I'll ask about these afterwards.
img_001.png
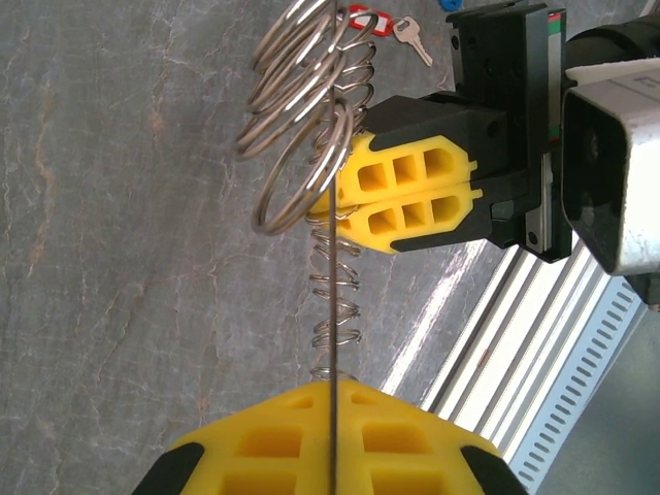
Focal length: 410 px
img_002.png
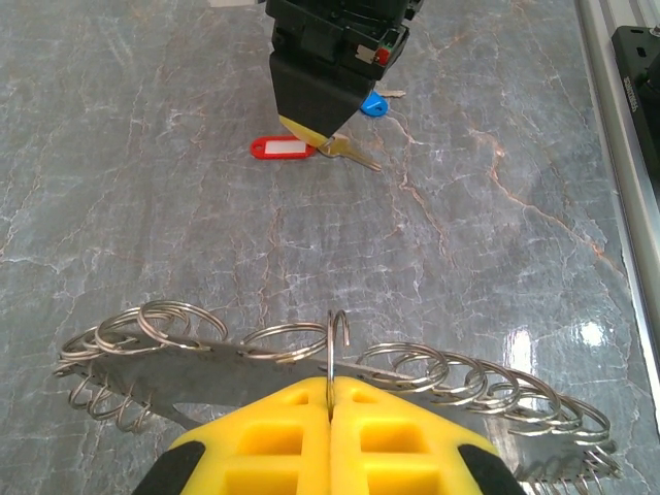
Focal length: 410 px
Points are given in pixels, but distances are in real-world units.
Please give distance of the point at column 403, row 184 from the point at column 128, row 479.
Somewhere around 0.233 m.
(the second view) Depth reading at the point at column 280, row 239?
Depth: 0.260 m.
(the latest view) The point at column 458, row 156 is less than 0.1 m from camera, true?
no
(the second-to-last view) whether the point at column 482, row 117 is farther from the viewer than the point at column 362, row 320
no
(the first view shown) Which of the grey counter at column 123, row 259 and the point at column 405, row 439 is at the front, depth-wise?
It's the point at column 405, row 439.
